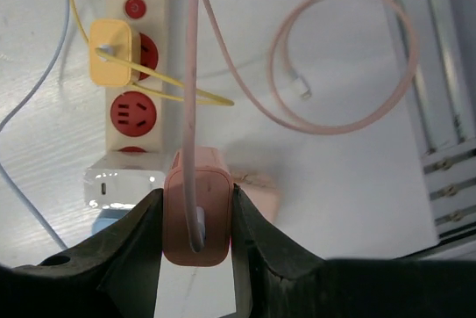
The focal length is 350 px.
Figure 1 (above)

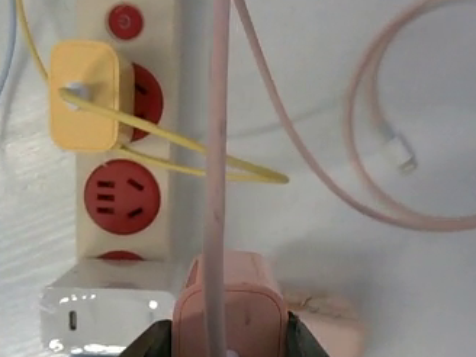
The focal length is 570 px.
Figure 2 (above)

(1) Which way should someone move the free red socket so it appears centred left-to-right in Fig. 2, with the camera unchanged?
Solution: right
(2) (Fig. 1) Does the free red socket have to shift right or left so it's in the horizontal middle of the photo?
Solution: right
